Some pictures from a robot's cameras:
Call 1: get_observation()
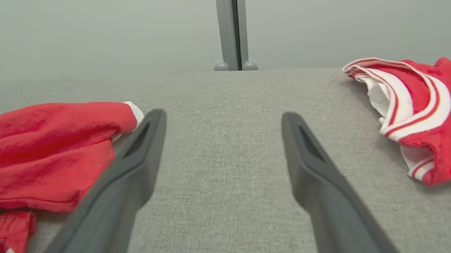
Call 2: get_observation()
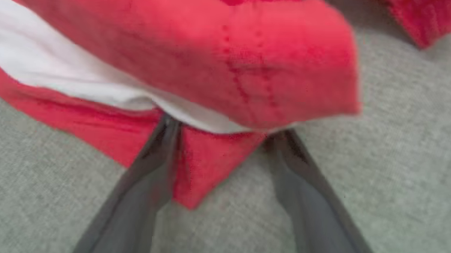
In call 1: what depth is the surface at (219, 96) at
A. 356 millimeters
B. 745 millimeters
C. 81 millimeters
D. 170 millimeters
A
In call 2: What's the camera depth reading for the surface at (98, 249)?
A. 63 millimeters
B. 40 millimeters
A
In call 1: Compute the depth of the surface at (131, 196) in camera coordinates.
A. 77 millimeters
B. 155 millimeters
A
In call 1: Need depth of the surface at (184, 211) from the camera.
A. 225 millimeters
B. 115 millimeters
A
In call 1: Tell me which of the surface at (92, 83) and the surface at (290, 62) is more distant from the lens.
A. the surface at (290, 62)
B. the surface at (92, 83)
A
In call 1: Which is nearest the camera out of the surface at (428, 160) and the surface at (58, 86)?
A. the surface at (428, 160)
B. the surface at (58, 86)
A
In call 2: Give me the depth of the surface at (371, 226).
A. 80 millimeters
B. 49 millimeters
A
